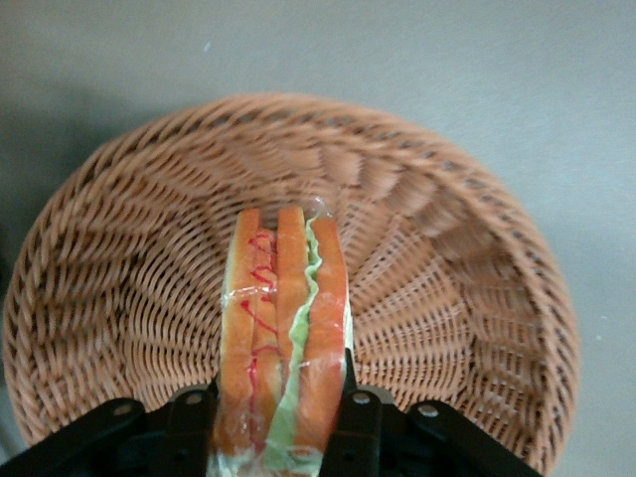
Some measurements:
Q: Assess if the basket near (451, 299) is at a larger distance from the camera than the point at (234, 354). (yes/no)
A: Yes
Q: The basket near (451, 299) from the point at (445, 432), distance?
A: 13.5 cm
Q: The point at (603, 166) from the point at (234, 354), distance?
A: 22.4 cm
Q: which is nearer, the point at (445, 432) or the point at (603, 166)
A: The point at (445, 432)
